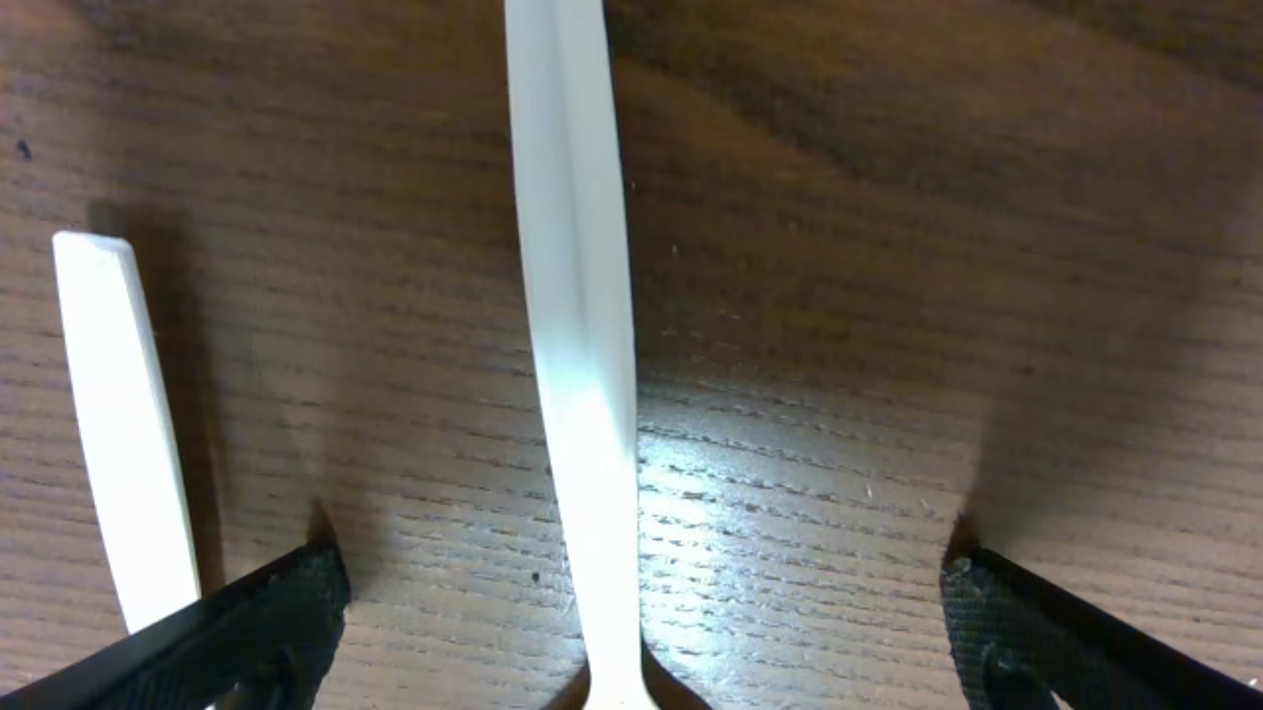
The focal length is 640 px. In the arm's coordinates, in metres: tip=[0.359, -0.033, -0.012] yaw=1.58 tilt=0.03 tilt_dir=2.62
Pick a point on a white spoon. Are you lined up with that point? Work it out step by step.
White spoon: at (567, 178)
Going straight down, the gripper lands at: (630, 582)
Error right in the picture ≈ -0.007 m
Error up in the picture ≈ 0.059 m
Picture right, in the arm's axes = (cos(yaw), sin(yaw)) = (cos(1.58), sin(1.58)) = (-0.009, 1.000)
Picture up, in the arm's axes = (-sin(yaw), cos(yaw)) = (-1.000, -0.009)
Move = error right × picture right + error up × picture up = -0.007 × (-0.009, 1.000) + 0.059 × (-1.000, -0.009) = (-0.059, -0.008) m
Target = tip + move = (0.359, -0.033) + (-0.059, -0.008) = (0.300, -0.041) m
Length of the move = √((-0.059)² + (-0.008)²) = 0.060 m
Lined up (within 0.02 m)? 0.060 ≥ 0.02, so no
